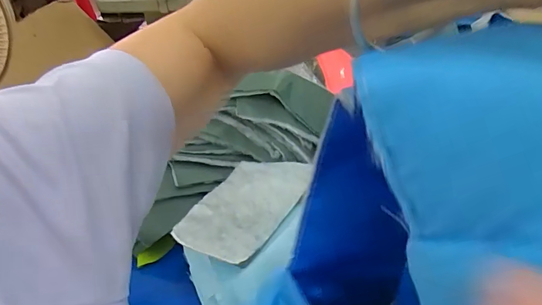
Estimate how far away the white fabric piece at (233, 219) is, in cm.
63.5
